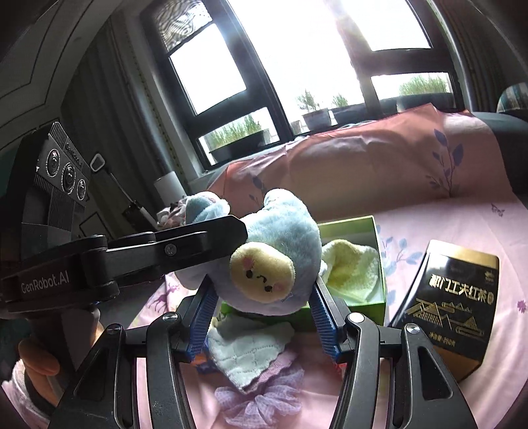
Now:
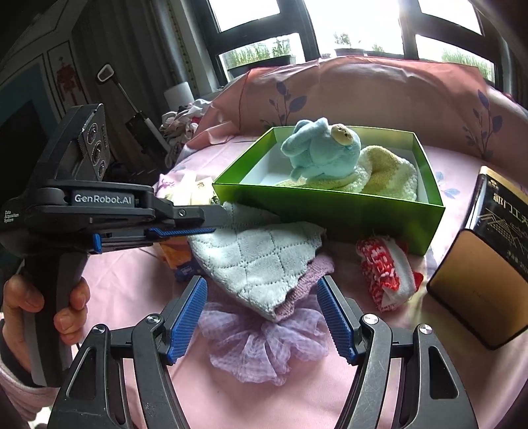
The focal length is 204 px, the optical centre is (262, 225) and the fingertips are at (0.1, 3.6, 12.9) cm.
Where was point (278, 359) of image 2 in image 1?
[265, 415]
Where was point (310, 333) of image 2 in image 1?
[284, 399]
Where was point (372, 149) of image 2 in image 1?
[335, 244]
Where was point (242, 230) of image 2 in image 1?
[236, 335]
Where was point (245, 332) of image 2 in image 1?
[246, 402]
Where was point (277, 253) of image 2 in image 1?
[254, 352]
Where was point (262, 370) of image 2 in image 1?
[257, 421]
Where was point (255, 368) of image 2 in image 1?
[253, 421]
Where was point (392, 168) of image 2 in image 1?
[355, 259]
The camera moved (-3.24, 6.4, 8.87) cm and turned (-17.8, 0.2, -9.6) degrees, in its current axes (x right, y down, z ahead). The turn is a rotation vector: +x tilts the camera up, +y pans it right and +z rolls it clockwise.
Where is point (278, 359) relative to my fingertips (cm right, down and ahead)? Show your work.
Same point in image 1: (265, 415)
Lens distortion: too large to triangulate
Estimated depth ≈ 12.2 cm
Right of the camera ≈ 1.1 cm
Down from the camera ≈ 9.5 cm
From the fingertips = (right, down, depth) − fingertips = (1.1, 9.5, 12.2) − (0.1, 3.6, 12.9) = (1.0, 5.9, -0.7) cm
If I closed now, would that point be between the fingertips? no
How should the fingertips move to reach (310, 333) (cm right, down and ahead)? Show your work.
Same point in image 1: (284, 399)
Lens distortion: too large to triangulate
Estimated depth ≈ 13.4 cm
Right of the camera ≈ 3.6 cm
Down from the camera ≈ 8.0 cm
From the fingertips = (right, down, depth) − fingertips = (3.6, 8.0, 13.4) − (0.1, 3.6, 12.9) = (3.5, 4.4, 0.5) cm
If I closed now, would that point be between the fingertips? no
